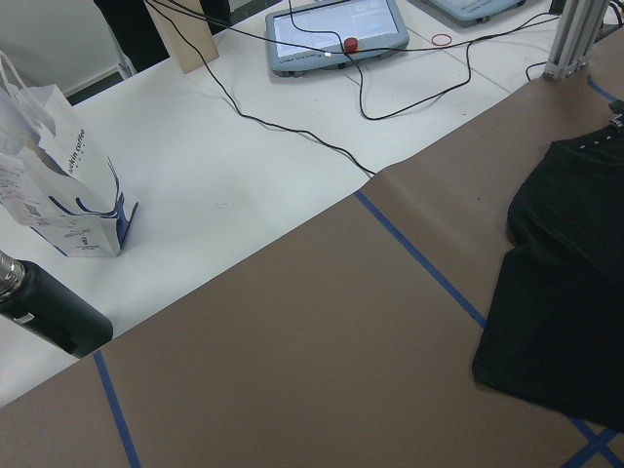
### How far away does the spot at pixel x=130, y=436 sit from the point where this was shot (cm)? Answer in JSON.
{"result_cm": 51.0}

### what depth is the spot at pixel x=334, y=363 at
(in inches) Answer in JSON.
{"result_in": 20.4}

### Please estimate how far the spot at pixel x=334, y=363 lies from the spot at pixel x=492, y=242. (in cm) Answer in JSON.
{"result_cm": 25.1}

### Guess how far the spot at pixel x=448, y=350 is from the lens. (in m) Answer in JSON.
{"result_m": 0.507}

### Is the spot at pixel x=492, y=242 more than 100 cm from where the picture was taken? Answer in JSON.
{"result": false}

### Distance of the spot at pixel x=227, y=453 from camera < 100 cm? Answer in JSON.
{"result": true}

